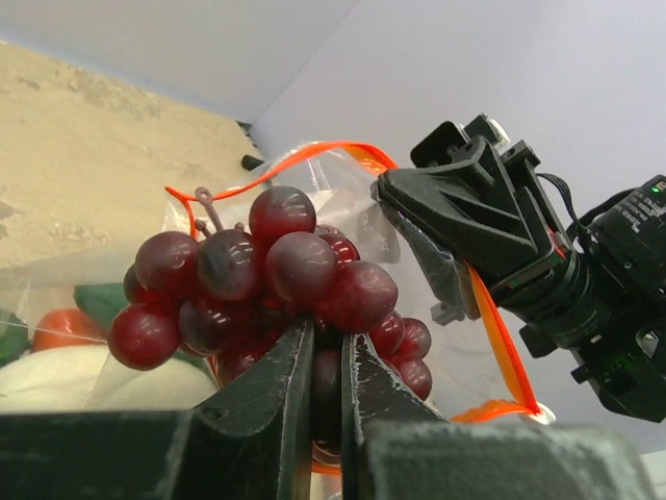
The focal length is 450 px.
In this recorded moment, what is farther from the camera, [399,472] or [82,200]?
[82,200]

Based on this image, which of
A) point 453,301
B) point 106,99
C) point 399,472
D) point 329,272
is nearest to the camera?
point 399,472

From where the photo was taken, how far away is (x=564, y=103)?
0.677 metres

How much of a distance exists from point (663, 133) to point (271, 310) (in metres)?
0.708

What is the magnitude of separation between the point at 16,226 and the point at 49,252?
0.109 feet

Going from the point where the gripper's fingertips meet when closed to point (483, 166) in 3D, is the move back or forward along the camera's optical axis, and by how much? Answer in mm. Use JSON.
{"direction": "forward", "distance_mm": 114}

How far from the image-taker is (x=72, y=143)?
0.510 meters

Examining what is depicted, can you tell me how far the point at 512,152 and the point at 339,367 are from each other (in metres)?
0.220

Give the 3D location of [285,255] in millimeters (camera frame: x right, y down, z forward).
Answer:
(-12, 2, 120)

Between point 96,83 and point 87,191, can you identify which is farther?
point 96,83

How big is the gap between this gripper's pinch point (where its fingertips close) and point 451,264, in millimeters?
87

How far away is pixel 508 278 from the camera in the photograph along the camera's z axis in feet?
0.718

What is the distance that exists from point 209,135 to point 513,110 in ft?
1.662

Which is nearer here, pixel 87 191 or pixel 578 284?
pixel 578 284

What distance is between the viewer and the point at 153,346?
132 mm

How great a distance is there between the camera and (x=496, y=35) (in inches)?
28.55

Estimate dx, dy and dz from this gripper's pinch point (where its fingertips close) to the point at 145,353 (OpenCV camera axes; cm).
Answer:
(-5.4, 0.5, -1.7)

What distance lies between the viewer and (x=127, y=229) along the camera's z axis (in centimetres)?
48.5

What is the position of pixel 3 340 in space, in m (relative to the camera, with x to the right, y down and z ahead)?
(-0.225, 0.062, 0.315)

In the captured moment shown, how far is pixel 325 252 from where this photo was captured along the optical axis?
0.399ft

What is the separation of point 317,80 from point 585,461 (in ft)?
3.057

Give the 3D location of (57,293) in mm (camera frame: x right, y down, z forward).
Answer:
(-222, 35, 371)

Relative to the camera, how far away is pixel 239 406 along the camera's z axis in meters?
0.077

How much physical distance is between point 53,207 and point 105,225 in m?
0.049

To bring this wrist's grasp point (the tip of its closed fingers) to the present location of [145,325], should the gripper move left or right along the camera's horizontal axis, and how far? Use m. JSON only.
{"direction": "left", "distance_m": 0.054}

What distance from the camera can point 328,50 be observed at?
0.881 meters

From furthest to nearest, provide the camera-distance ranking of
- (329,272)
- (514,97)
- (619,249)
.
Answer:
(514,97) > (619,249) > (329,272)
